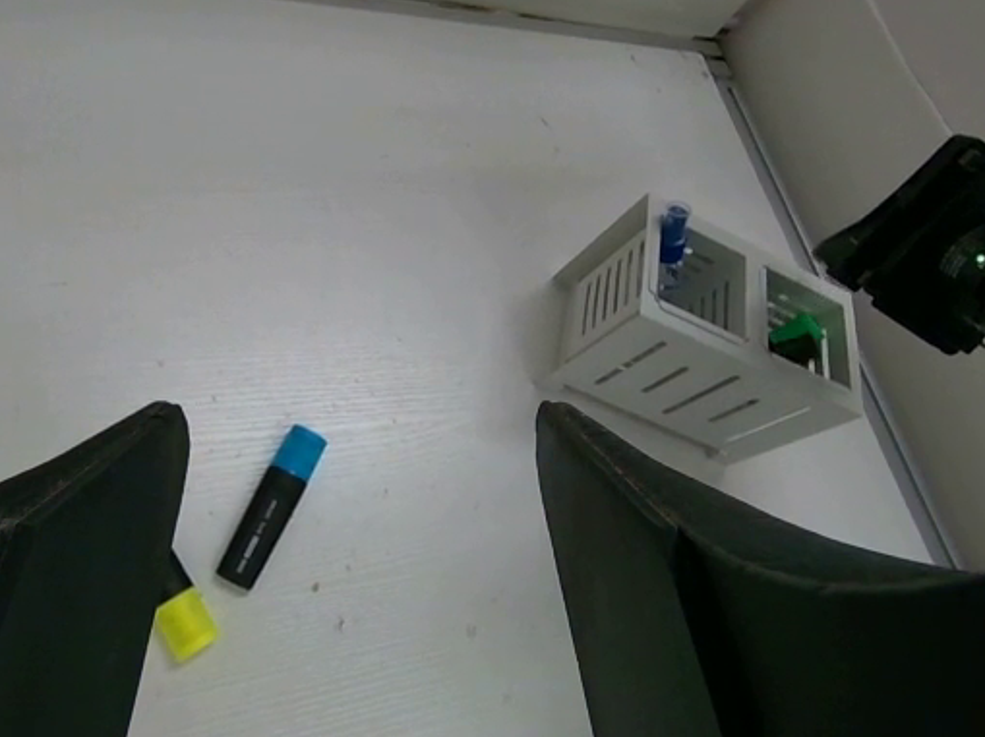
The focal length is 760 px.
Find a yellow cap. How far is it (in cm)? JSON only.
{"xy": [186, 627], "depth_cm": 41.7}
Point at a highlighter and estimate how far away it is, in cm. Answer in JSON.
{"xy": [281, 486], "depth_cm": 46.8}
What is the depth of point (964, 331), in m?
0.420
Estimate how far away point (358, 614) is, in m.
0.468
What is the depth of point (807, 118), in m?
0.823
